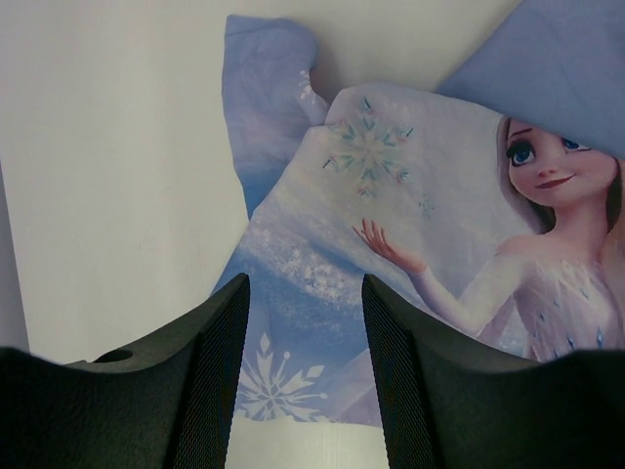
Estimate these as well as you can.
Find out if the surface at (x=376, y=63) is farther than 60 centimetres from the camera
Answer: No.
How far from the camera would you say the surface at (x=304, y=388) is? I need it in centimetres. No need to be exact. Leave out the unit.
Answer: 37
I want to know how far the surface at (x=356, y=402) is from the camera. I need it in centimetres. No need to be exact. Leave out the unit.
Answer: 36
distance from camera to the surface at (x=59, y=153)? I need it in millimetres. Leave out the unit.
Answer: 454
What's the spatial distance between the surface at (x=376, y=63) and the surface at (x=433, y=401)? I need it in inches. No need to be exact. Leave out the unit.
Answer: 11
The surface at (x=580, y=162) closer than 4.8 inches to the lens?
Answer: No.
